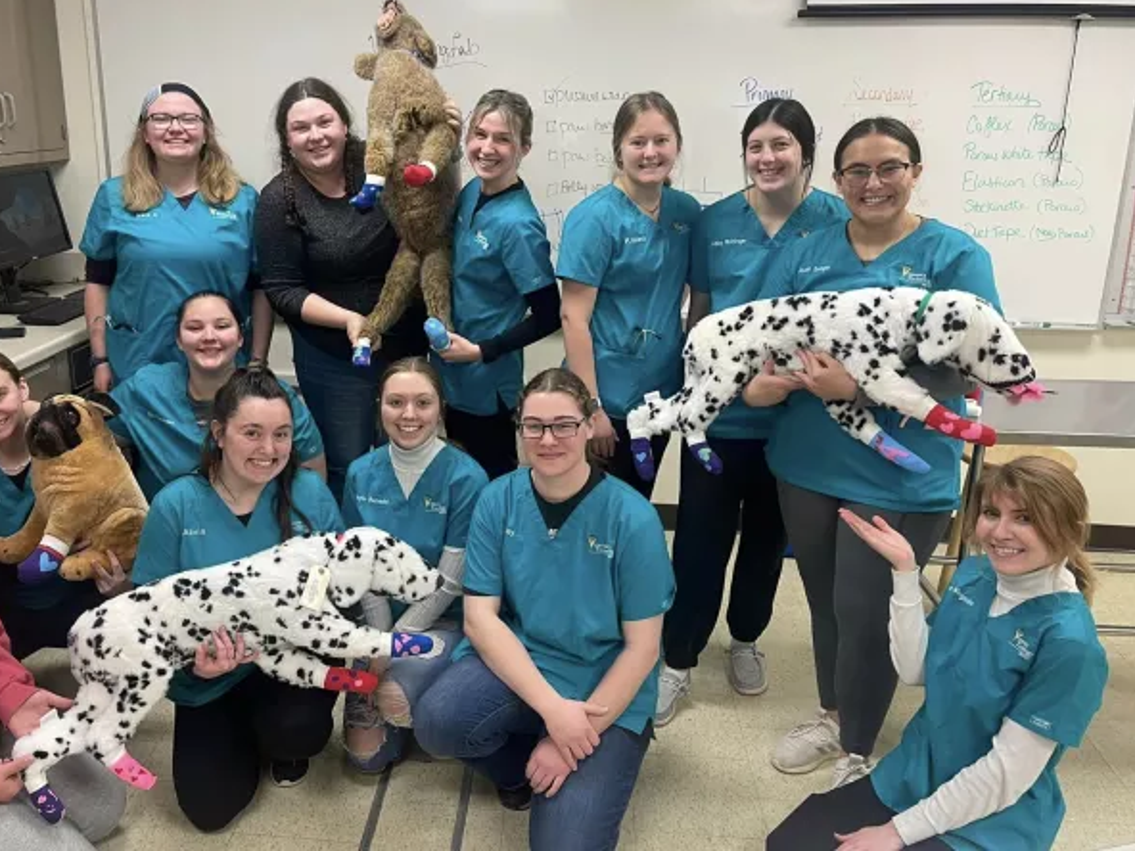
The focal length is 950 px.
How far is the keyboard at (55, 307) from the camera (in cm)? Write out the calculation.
Endpoints: (18, 319), (84, 299)
Actual span ≈ 23.6 cm
Span in pixels = √((84 - 18)² + (319 - 299)²) = 69 px
Depth = focal length × actual span / span in pixels = 950 × 23.6 / 69 = 324.9 cm
